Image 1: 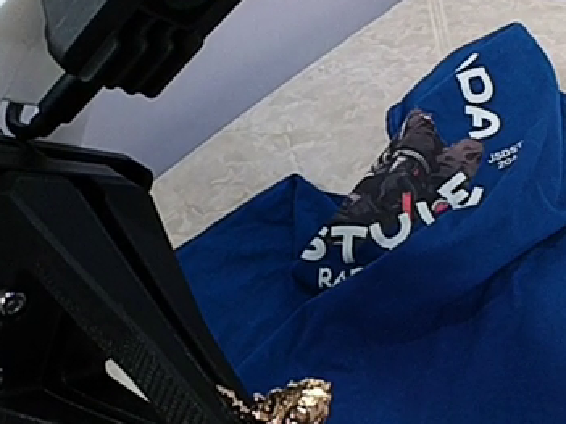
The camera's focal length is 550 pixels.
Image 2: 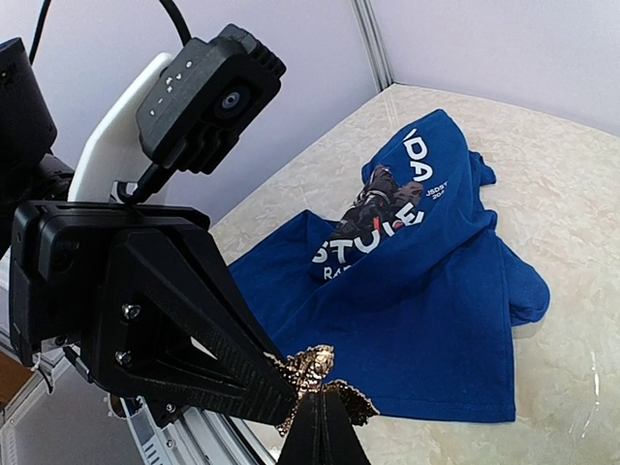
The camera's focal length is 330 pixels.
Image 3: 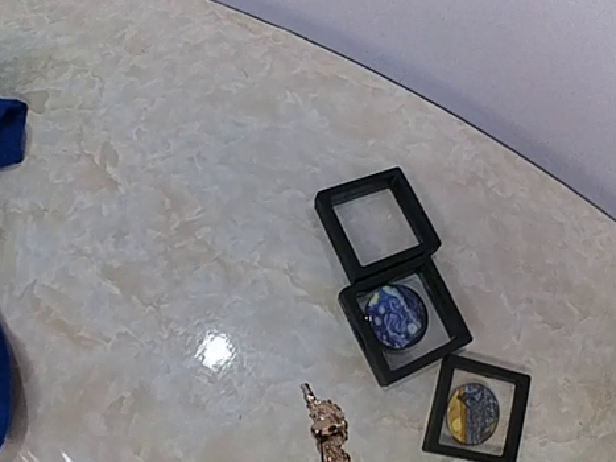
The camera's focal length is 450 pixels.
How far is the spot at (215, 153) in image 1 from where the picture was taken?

0.618 m

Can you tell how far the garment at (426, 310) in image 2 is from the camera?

0.333 m

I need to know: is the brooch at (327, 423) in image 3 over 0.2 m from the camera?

No

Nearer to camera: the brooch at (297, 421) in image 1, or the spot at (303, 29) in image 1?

The brooch at (297, 421) in image 1

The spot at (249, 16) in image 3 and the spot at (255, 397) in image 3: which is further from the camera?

The spot at (249, 16) in image 3

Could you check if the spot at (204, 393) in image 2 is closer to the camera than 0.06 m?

No

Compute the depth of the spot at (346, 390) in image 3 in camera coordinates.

0.281 m

